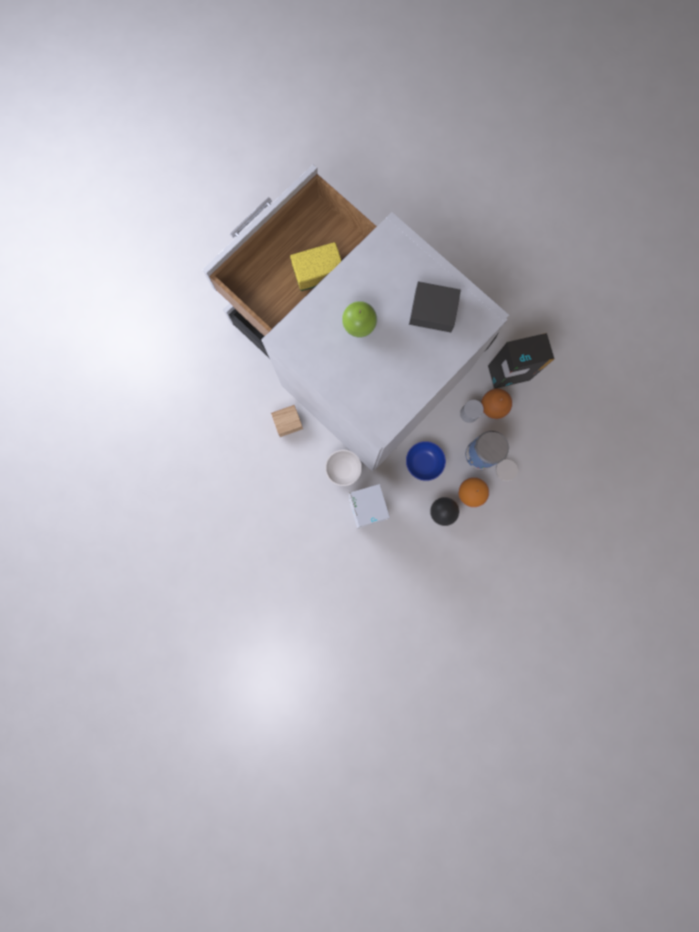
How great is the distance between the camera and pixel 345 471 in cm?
128.1

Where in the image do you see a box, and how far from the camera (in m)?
(368, 506), 1.073 m

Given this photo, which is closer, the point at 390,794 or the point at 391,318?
the point at 391,318

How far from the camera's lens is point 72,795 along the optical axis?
118.7 centimetres

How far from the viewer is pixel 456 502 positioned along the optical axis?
4.039ft

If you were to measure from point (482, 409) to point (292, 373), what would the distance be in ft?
1.544

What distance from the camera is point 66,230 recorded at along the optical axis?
1.364 m

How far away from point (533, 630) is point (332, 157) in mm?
1265

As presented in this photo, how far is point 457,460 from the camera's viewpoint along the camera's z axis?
4.231 feet

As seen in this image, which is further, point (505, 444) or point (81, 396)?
point (81, 396)

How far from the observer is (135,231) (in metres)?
1.364

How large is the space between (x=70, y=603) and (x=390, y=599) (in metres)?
0.733

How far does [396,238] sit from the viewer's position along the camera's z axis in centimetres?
103.6

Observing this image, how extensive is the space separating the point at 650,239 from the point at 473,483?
787 mm

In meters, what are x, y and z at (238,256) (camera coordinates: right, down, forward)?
(-0.218, -0.414, 1.073)

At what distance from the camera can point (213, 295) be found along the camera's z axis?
1.342 m

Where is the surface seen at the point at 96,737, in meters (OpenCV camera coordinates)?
(-0.560, 0.602, 1.204)
